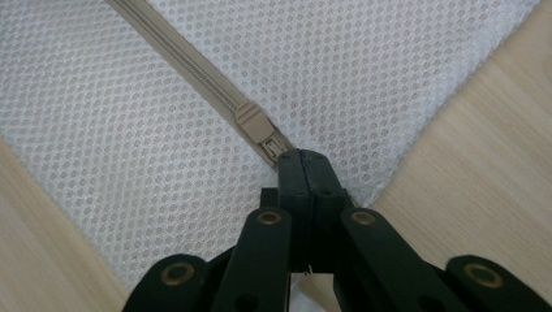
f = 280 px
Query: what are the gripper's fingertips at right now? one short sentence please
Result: the fingertips are at the end of a beige zipper on a white mesh item.
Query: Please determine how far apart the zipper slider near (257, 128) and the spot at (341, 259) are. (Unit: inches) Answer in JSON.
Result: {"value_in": 2.7}
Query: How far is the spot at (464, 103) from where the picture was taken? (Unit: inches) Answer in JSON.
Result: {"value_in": 4.7}
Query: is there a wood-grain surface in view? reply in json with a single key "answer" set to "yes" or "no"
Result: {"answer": "yes"}
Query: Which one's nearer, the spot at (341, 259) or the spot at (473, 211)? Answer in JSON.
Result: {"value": "spot at (341, 259)"}
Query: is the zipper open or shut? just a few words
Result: it looks shut
